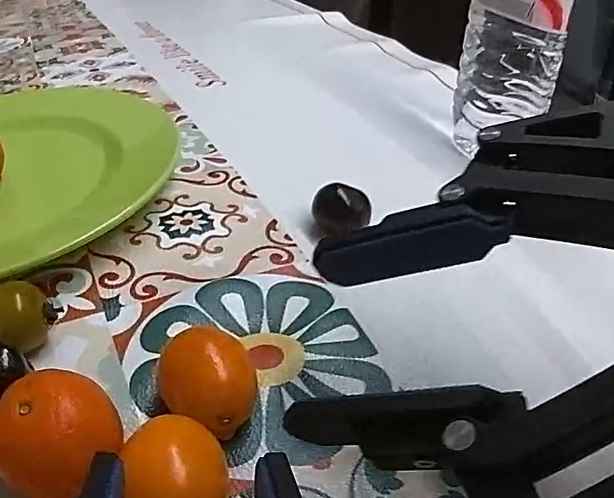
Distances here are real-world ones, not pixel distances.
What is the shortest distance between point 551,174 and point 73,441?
14.8cm

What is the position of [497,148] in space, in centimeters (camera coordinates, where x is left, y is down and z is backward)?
(-6.0, -3.2, -15.6)

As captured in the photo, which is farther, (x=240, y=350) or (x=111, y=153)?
(x=111, y=153)

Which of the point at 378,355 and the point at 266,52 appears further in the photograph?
the point at 266,52

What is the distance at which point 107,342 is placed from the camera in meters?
0.18

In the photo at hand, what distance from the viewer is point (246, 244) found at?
0.24 metres

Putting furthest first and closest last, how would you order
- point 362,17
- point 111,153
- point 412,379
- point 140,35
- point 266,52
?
point 362,17 > point 140,35 > point 266,52 > point 111,153 > point 412,379

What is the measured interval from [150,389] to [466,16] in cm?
240.5

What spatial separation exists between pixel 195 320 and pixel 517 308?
0.482 ft

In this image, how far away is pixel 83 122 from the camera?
0.31 m

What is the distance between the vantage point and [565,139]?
14.4 cm

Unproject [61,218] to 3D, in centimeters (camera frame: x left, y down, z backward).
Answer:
(11.5, -1.7, -22.9)

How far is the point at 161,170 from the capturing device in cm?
24.6

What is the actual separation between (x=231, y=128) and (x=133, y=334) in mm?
191

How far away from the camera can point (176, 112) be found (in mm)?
356

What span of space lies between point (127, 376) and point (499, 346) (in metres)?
0.15

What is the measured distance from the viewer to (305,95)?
0.40m

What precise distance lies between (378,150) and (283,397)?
21.0 centimetres

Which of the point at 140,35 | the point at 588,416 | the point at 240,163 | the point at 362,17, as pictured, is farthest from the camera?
the point at 362,17

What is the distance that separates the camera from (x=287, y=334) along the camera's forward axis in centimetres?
19.8

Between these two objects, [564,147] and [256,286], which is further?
[256,286]

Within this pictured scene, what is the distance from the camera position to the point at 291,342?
19.5 centimetres

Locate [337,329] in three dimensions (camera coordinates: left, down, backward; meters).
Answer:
(-0.012, 0.031, -0.204)
